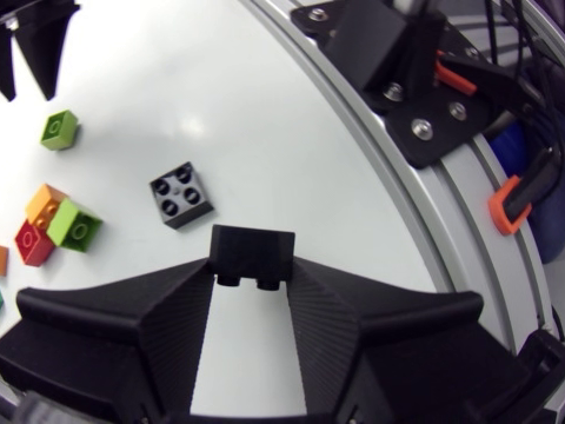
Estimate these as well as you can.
Please report the distance between the lens and the dark grey four-stud brick at (181, 193).
About 15.7cm

Between the spot at pixel (424, 191) and the spot at pixel (439, 120), how far is it?
About 4.9cm

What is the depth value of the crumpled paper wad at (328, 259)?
Crumpled paper wad not visible

